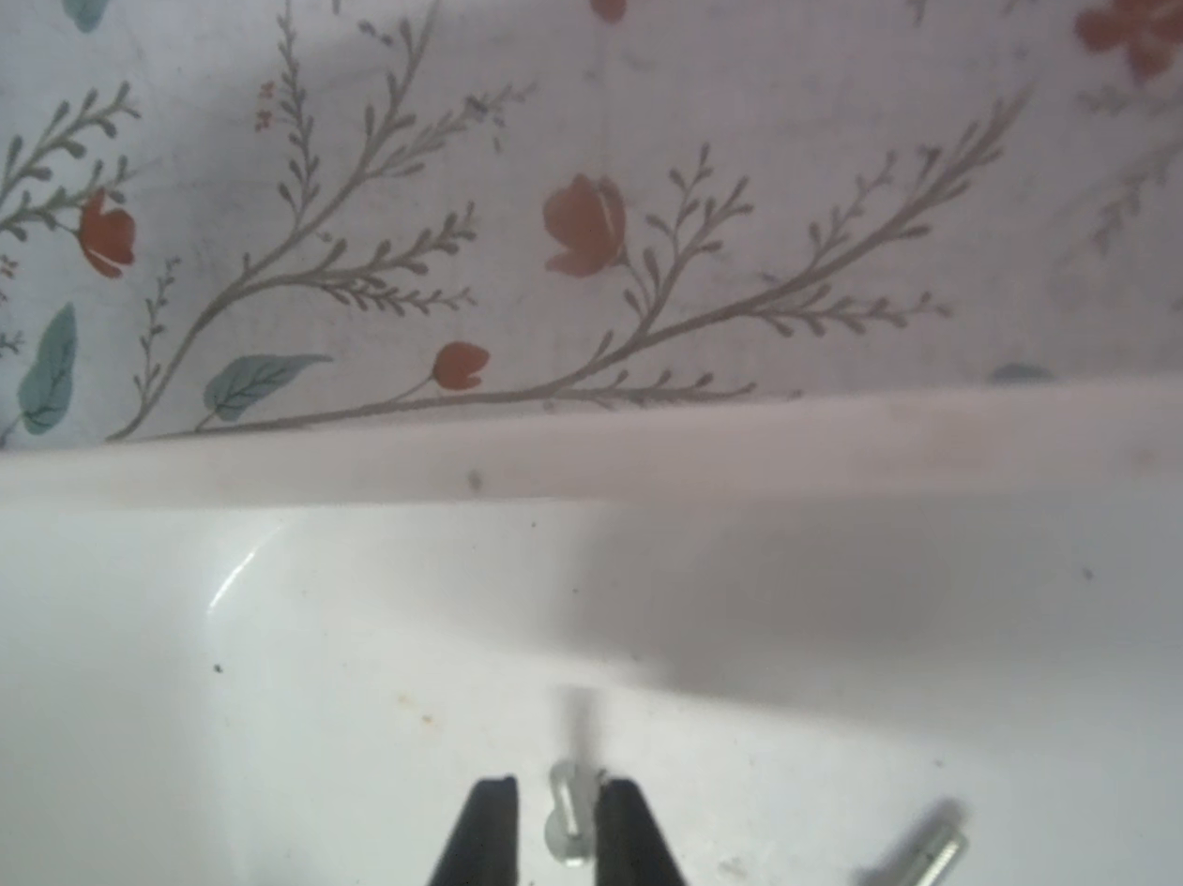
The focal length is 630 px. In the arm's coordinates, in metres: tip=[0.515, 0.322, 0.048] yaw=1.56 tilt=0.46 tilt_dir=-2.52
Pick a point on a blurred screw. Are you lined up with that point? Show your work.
Blurred screw: at (567, 824)
Spot straight below the gripper: (592, 739)
Gap right in the image ≈ -0.005 m
Gap up in the image ≈ -0.017 m
Image right, in the arm's axes = (cos(yaw), sin(yaw)) = (cos(1.56), sin(1.56)) = (0.011, 1.000)
Image up, in the arm's axes = (-sin(yaw), cos(yaw)) = (-1.000, 0.011)
Move = gap right × image right + gap up × image up = -0.005 × (0.011, 1.000) + (-0.017) × (-1.000, 0.011) = (0.017, -0.005) m
New position = tip + move = (0.515, 0.322) + (0.017, -0.005) = (0.532, 0.317) m
Length of the move = √(0.017² + (-0.005)²) = 0.018 m
Lined up (within 0.02 m)? 0.018 < 0.02, so yes
